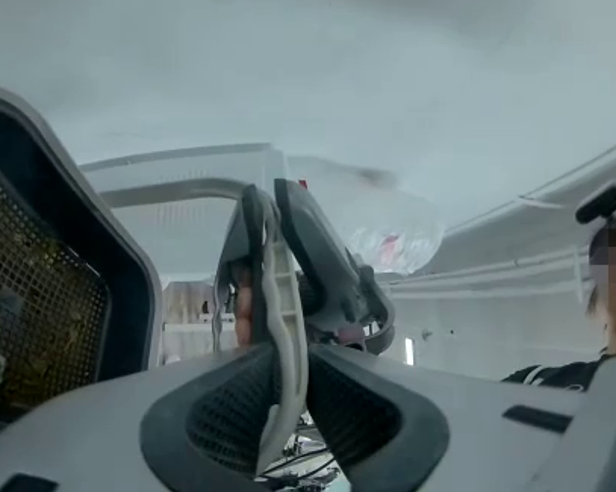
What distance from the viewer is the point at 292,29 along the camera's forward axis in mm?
230

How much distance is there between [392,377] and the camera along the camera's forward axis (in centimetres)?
7.6

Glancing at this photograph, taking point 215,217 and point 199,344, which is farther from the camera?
point 199,344

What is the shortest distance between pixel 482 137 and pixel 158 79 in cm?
71.5

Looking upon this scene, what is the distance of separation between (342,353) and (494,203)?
133.7 cm

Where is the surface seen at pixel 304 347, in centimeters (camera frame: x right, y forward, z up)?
(-0.1, 10.2, -4.7)

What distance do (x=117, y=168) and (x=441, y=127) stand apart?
2.529 feet

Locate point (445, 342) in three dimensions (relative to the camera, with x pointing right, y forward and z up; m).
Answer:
(2.133, 3.159, -1.487)

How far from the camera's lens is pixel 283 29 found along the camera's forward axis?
0.749 feet

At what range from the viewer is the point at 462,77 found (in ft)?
1.02

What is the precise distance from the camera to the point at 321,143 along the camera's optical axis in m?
0.50

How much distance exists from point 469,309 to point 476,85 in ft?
10.77

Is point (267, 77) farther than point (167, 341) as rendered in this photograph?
No

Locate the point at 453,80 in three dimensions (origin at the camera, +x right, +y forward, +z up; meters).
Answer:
(0.264, 0.320, 0.288)

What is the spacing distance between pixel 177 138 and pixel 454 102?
571 millimetres

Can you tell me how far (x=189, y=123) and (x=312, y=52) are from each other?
10.32 inches

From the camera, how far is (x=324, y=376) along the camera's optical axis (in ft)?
0.31

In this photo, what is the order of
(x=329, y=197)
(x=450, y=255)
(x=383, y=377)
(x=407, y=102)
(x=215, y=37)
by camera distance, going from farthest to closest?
(x=450, y=255), (x=329, y=197), (x=407, y=102), (x=215, y=37), (x=383, y=377)

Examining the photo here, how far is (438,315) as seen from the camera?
3280 mm

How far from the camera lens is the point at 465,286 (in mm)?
2072

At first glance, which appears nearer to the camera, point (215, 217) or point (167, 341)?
point (215, 217)

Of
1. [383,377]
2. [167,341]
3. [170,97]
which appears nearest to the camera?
[383,377]

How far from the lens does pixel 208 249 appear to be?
42.8 cm
